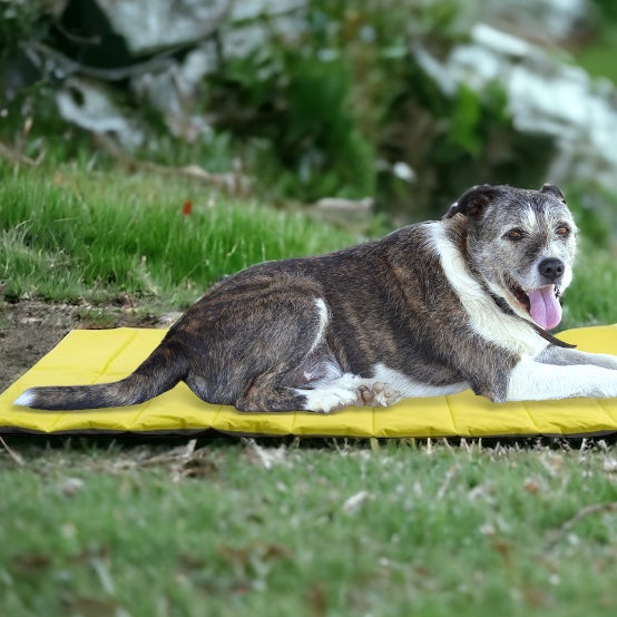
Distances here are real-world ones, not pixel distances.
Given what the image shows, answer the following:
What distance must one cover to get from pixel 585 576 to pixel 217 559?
1.09 metres

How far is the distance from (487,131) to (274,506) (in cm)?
785

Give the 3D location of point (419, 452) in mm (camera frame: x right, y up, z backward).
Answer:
(447, -582, -4783)

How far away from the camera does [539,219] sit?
5158mm

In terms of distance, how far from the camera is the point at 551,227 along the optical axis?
5.16m

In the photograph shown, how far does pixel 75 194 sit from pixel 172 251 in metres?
0.79

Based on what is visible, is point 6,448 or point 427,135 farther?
point 427,135

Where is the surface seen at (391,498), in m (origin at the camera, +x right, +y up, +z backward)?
(0.29, -0.66, -4.14)

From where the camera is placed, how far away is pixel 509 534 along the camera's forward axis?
12.7ft

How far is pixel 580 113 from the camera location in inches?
481

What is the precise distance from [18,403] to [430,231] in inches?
79.1

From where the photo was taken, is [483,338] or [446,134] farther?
[446,134]

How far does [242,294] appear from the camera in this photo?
207 inches

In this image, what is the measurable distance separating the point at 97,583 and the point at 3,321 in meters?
3.48

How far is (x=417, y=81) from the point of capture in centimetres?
1133

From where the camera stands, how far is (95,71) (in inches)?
396

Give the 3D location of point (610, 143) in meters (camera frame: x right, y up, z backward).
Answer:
(3.14, 1.72, -12.24)

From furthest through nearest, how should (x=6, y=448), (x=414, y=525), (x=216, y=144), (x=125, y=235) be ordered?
(x=216, y=144)
(x=125, y=235)
(x=6, y=448)
(x=414, y=525)

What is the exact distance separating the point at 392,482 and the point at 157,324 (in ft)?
9.13

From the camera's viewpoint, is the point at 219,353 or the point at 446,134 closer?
the point at 219,353

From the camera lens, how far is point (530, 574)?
352 centimetres

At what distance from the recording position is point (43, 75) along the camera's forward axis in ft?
32.0

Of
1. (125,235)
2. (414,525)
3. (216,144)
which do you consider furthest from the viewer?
(216,144)
